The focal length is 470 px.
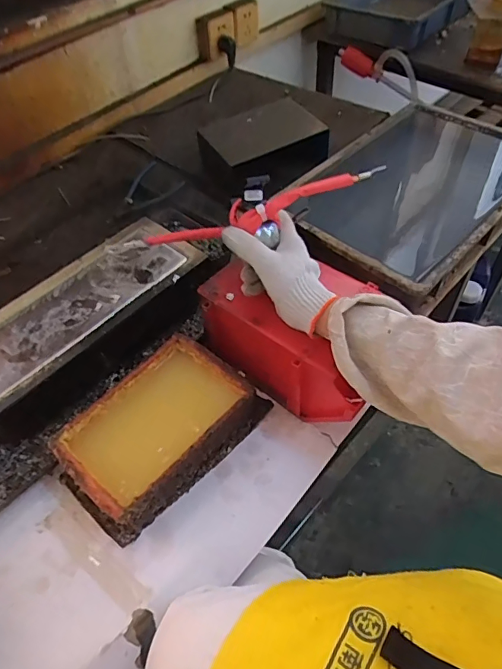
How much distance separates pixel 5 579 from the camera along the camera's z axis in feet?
1.613

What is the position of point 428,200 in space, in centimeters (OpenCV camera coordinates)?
(44.2, -33.4, 117.9)

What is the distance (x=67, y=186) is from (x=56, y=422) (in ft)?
1.827

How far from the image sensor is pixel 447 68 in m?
1.184

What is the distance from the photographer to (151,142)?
1050 mm

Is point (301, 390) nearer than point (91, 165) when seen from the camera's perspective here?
Yes

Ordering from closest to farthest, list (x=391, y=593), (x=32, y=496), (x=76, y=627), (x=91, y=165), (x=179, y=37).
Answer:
(x=391, y=593)
(x=76, y=627)
(x=32, y=496)
(x=91, y=165)
(x=179, y=37)

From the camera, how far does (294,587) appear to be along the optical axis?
42.9 centimetres

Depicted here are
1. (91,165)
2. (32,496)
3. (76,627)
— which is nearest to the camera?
(76,627)

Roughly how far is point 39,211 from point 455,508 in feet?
4.015

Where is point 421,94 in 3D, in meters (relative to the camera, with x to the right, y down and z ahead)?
(0.491, -0.693, 1.368)

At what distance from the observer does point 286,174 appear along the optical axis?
3.178ft

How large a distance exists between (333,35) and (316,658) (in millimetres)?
1611

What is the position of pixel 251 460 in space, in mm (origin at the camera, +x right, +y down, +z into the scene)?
(0, 146, 550)

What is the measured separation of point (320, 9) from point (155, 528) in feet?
4.930

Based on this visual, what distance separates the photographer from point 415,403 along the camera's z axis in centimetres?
42.6

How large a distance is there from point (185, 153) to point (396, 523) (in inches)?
41.83

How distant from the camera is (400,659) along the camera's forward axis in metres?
0.364

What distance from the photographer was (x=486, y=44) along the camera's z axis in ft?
4.106

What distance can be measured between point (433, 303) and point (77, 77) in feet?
2.844

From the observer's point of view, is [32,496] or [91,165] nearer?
[32,496]

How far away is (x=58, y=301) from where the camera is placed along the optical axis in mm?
621

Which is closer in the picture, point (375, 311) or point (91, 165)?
point (375, 311)
